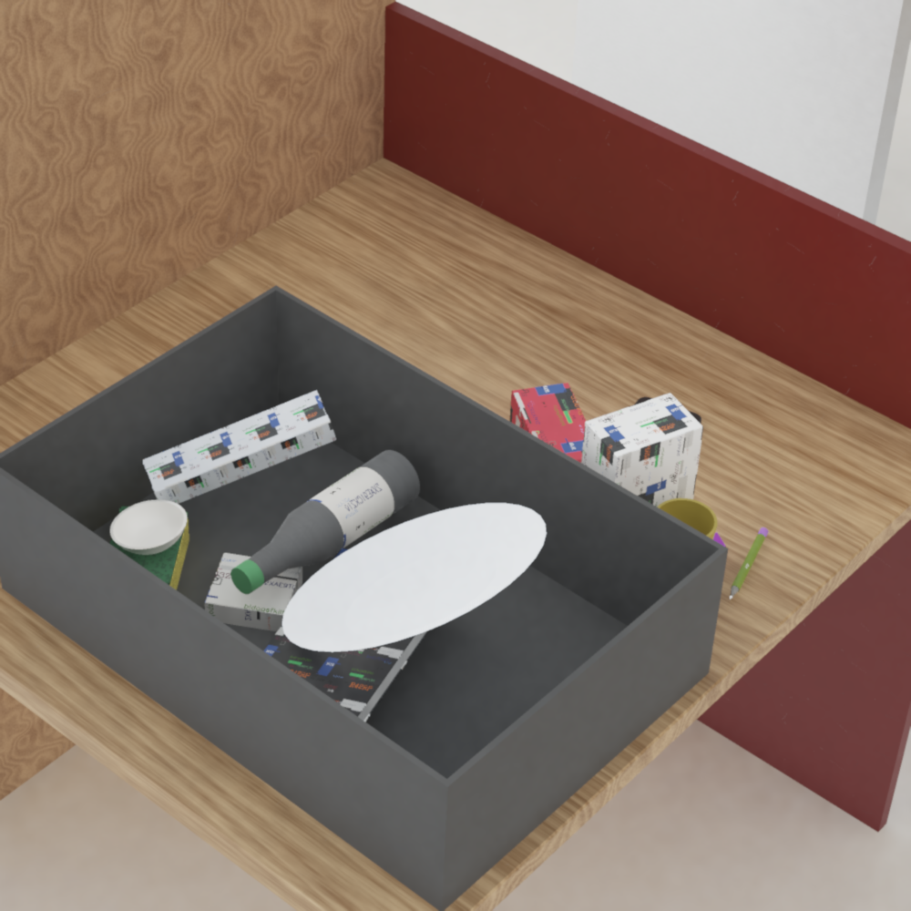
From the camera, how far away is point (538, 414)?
237.3 centimetres

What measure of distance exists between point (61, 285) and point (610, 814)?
3.292 feet

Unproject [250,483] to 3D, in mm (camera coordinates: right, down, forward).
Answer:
(-221, 30, 2381)

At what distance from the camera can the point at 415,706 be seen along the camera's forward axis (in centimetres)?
214.3

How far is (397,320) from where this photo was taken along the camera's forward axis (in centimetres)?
261.2

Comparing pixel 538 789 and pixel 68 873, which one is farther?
pixel 68 873

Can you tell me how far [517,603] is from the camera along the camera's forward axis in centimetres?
225.5

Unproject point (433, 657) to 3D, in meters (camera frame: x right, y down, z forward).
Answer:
(-0.022, 0.201, 2.194)

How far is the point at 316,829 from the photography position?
2.028 meters

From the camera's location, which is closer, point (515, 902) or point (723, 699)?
point (515, 902)

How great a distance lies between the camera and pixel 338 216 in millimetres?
2770

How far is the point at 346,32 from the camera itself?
2.692m

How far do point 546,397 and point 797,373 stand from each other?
1.123 feet

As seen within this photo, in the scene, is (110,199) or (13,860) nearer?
(110,199)

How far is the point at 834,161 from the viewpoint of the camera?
343.3 cm

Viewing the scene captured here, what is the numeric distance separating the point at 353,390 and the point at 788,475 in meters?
0.488

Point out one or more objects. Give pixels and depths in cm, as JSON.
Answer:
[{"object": "bottle", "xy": [332, 519], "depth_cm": 222.3}, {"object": "bowl", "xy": [148, 527], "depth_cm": 225.6}]

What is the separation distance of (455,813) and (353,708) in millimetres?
216
